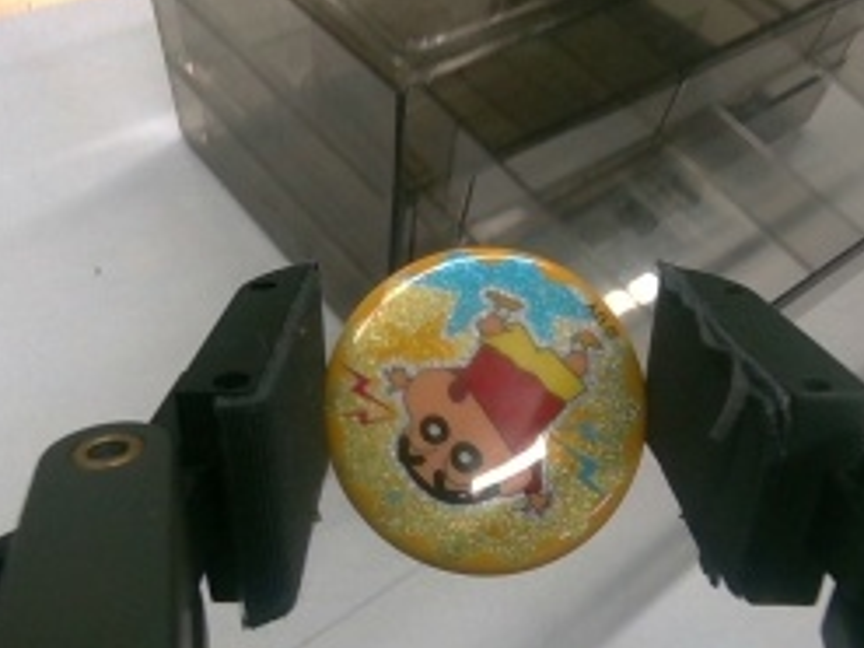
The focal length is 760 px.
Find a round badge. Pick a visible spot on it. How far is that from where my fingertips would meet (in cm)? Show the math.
Where the fingertips would meet: at (471, 366), depth ≈ 10.8 cm
Round badge: at (484, 376), depth ≈ 9.2 cm
Forward = object depth − fingertip depth = 9.2 − 10.8 = -1.6 cm
Right of the fingertips ≈ 0.1 cm
Down from the fingertips ≈ 0.2 cm
Straight-line distance = √(forward² + right² + down²) = √((-1.6)² + 0.1² + 0.2²) = 1.6 cm
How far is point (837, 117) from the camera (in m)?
0.342
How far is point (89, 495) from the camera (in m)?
0.070
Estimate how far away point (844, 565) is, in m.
0.079
